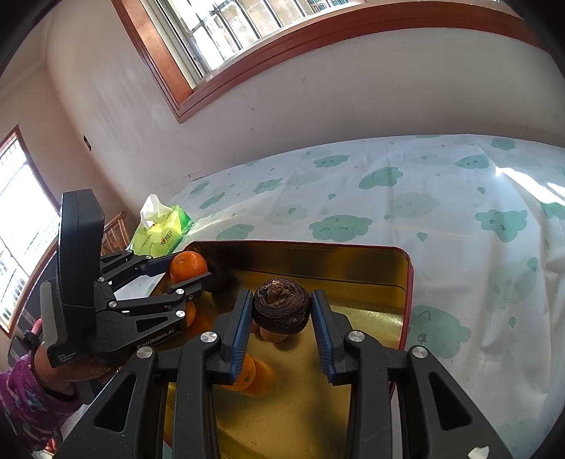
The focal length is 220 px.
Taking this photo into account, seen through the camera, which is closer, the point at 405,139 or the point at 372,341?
the point at 372,341

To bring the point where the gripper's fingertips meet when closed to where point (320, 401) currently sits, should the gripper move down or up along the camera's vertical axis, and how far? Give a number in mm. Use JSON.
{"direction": "down", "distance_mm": 73}

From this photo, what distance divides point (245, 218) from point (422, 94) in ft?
1.497

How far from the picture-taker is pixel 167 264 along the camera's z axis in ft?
0.690

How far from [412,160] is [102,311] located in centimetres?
40.2

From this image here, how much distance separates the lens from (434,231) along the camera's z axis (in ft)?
0.564

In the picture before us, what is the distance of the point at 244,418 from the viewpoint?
0.123m

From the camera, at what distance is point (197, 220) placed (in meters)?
0.423

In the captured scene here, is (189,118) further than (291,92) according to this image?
Yes

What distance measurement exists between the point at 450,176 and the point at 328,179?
0.602ft

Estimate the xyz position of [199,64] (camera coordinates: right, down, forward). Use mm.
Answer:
(-347, -747, 646)

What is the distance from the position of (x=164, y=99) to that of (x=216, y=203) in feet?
2.098

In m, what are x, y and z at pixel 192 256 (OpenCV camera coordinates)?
(-0.091, 0.016, 0.208)

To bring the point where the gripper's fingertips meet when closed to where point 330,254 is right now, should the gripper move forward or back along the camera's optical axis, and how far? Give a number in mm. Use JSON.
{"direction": "forward", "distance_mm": 29}

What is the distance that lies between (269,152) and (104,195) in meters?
2.652

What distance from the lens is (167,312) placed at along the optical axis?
0.143m

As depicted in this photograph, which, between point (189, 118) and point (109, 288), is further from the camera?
point (189, 118)

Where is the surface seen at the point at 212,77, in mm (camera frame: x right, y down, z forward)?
(-227, -536, 540)

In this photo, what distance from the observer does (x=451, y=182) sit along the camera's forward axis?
0.664ft

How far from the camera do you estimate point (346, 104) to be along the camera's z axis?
43.3 centimetres

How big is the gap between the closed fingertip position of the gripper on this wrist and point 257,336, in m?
0.071

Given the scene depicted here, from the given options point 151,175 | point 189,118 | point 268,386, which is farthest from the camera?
point 151,175

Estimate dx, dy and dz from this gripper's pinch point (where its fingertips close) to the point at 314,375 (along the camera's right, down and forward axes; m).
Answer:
(0.023, 0.060, 0.004)

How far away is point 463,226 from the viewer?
6.19 inches

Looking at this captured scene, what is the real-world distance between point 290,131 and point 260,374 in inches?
23.46

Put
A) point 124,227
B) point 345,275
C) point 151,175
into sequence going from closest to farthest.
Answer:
point 345,275
point 124,227
point 151,175

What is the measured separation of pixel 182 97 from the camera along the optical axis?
0.660 m
